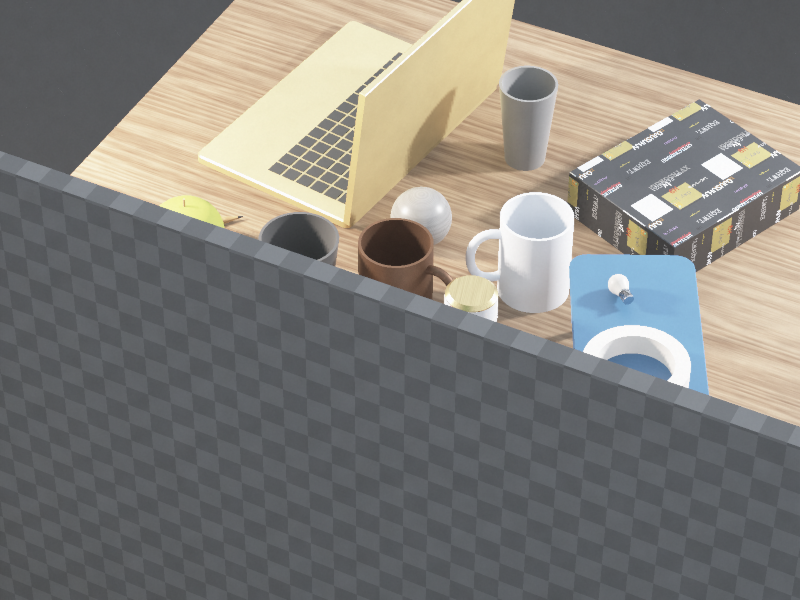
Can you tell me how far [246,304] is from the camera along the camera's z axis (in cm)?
204.2

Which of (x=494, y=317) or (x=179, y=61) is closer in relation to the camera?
(x=494, y=317)

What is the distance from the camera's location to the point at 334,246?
100.76 inches

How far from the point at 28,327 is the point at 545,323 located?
0.647m

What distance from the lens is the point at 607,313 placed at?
250.9 centimetres

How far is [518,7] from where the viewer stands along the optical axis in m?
4.107

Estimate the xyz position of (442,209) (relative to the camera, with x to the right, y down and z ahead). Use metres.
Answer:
(0.046, -0.097, 2.682)

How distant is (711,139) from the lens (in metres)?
2.766

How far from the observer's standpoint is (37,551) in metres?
2.418

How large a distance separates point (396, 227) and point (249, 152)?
0.929 feet

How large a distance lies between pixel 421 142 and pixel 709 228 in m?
0.351

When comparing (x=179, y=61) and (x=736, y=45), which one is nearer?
(x=179, y=61)

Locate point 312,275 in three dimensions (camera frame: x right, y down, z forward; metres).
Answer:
(-0.070, -0.020, 1.985)

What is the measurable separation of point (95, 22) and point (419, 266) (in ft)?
5.428

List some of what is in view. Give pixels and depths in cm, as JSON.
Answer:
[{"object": "box", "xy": [685, 188], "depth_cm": 270.3}, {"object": "bulb", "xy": [620, 288], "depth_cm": 251.2}]

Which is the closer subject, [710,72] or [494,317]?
[494,317]

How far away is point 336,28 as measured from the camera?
9.880ft

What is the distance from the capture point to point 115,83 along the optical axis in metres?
3.952
